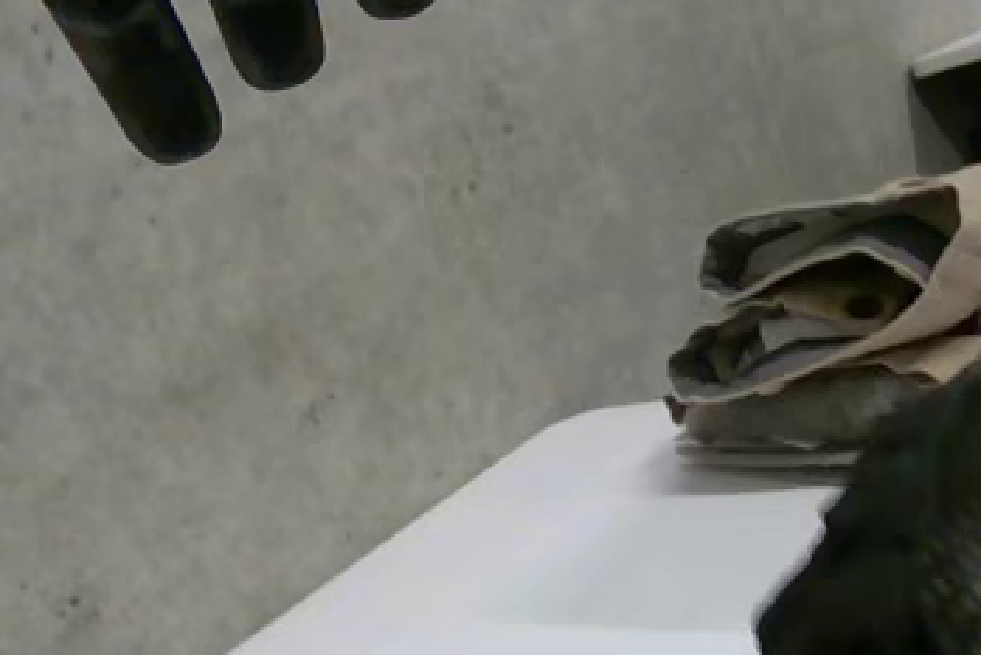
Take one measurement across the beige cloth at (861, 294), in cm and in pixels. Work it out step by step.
Actual span ≈ 8.6 cm
Opposite edges: (843, 200), (876, 366)
Span in pixels = sqrt((876 - 843)^2 + (366 - 200)^2) = 169 px
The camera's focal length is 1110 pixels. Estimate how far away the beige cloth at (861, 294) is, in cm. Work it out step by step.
Distance from the camera = focal length * actual span / span in pixels = 1110 * 8.6 / 169 = 56.5 cm
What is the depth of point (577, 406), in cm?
98.2
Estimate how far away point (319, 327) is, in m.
0.77
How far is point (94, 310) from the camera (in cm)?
64.7
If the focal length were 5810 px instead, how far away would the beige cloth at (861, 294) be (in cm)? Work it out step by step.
Distance from the camera = focal length * actual span / span in pixels = 5810 * 8.6 / 169 = 295.7 cm
